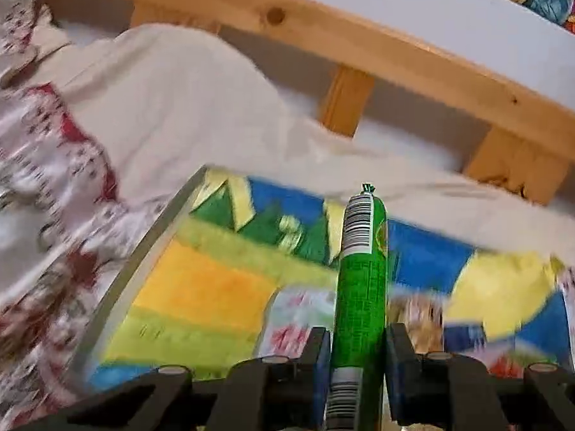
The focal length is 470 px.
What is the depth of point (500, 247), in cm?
46.7
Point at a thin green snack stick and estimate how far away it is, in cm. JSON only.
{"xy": [355, 384], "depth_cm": 13.2}
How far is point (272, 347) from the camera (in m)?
0.326
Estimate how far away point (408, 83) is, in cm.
50.9
